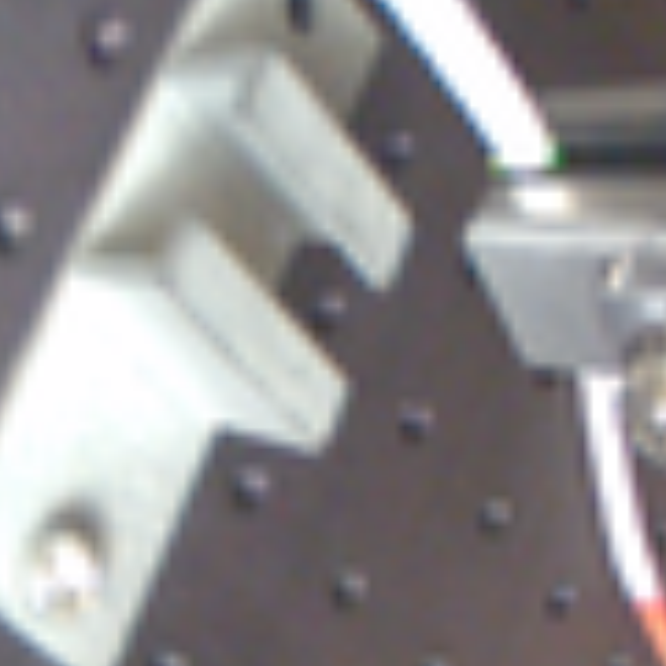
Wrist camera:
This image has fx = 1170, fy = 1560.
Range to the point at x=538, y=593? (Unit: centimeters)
22.3
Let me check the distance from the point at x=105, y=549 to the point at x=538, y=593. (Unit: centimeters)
9.6
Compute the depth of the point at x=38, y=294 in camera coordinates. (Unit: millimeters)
155
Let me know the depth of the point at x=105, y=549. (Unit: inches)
6.3
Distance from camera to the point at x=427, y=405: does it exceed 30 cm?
No.
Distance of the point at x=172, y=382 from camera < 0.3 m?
Yes.
